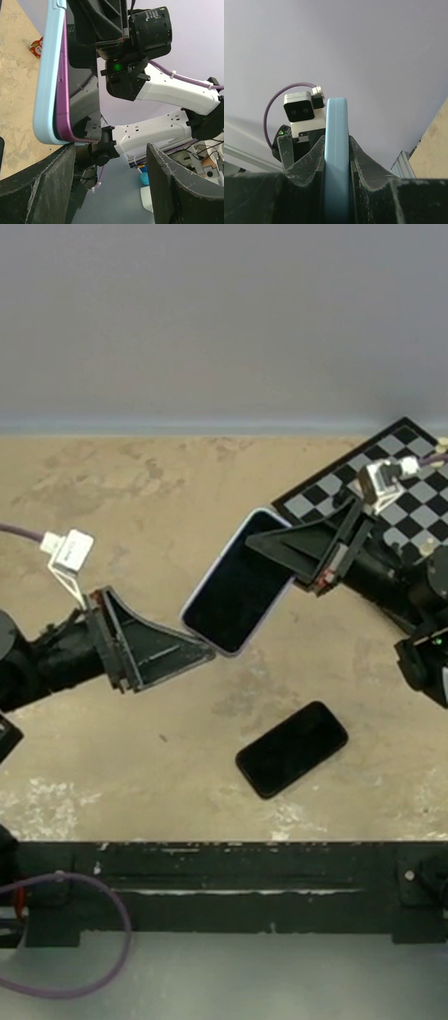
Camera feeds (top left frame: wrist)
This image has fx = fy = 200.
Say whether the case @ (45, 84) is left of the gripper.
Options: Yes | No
Yes

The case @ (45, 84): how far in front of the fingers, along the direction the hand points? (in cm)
0.7 cm.

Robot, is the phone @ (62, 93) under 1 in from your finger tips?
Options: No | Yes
No

